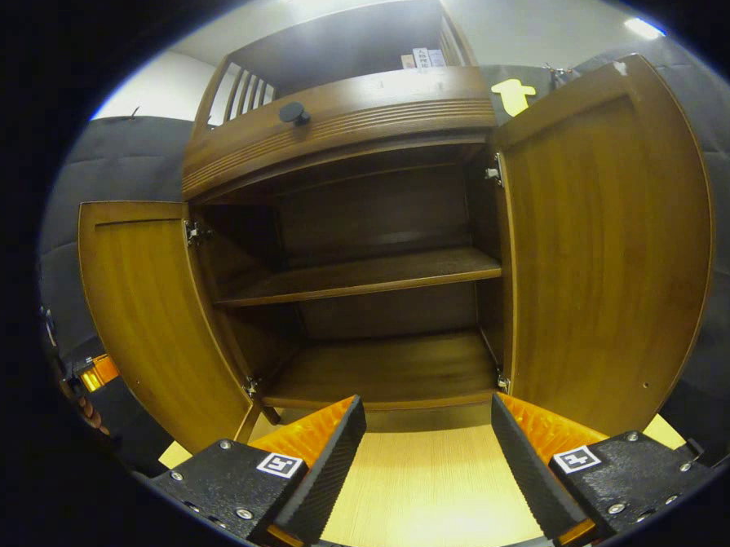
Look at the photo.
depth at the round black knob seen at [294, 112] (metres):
0.30
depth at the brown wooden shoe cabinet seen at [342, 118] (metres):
0.32
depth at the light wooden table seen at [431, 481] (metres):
0.31
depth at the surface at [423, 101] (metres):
0.29
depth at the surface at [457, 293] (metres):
0.72
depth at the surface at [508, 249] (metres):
0.31
